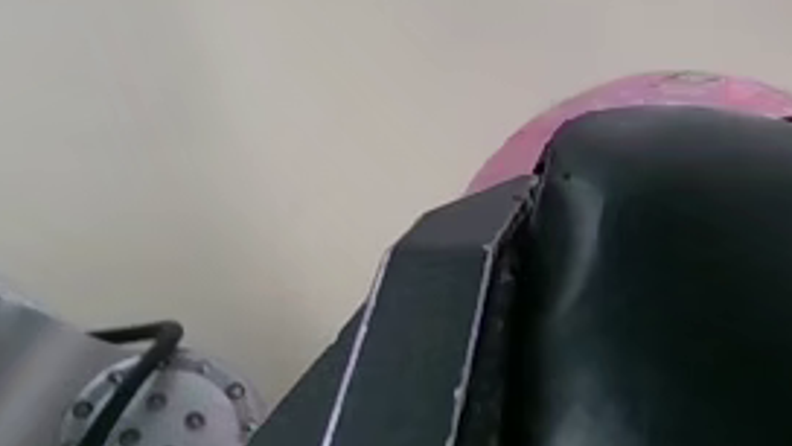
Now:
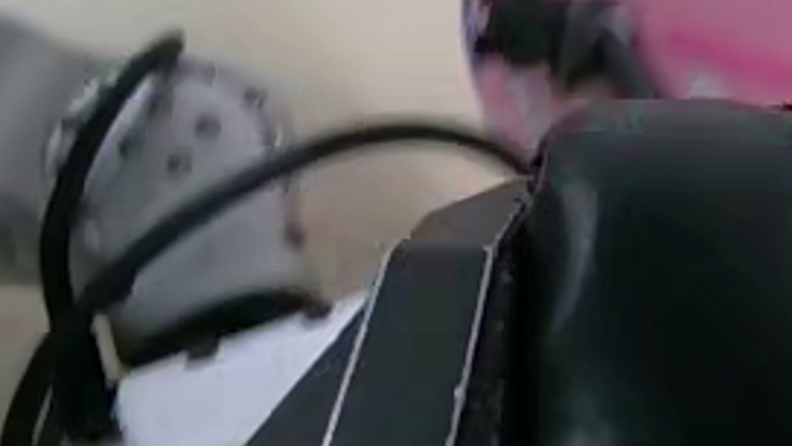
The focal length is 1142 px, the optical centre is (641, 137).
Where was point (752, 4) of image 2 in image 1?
hidden
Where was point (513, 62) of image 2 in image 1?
hidden
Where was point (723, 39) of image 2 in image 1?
hidden
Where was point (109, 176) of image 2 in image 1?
out of view
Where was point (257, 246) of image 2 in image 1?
out of view
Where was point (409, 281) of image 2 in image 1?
on the gripper
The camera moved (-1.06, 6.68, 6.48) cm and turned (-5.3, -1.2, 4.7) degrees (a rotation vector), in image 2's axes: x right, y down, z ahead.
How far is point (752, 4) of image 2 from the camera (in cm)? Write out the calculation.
In image 1: hidden, so can't triangulate
Depth ≈ 26.0 cm
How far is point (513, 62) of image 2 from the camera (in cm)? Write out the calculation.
In image 1: hidden, so can't triangulate
Depth ≈ 25.4 cm
